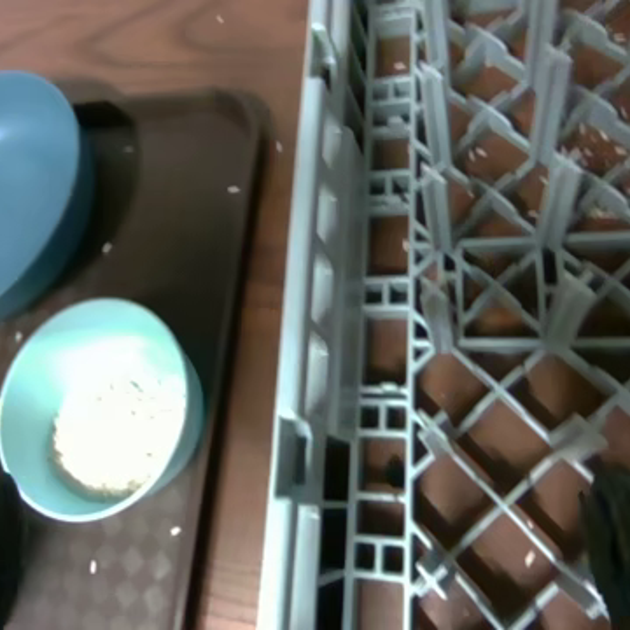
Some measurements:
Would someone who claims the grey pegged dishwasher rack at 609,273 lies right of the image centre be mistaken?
no

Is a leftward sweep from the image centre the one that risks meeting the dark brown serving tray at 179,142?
yes

